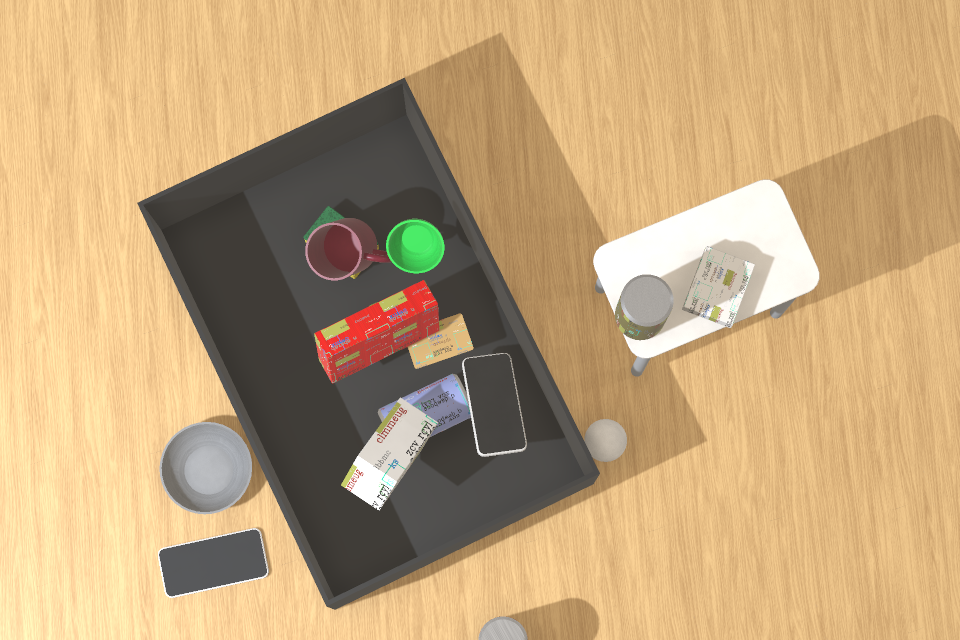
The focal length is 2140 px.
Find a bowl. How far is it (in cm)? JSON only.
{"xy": [415, 246], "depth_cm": 293.9}
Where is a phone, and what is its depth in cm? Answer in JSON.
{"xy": [494, 404], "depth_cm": 294.2}
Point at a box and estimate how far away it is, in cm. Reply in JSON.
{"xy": [389, 453], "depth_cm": 282.3}
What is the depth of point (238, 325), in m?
3.028
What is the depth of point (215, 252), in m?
3.045
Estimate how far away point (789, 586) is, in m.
2.973
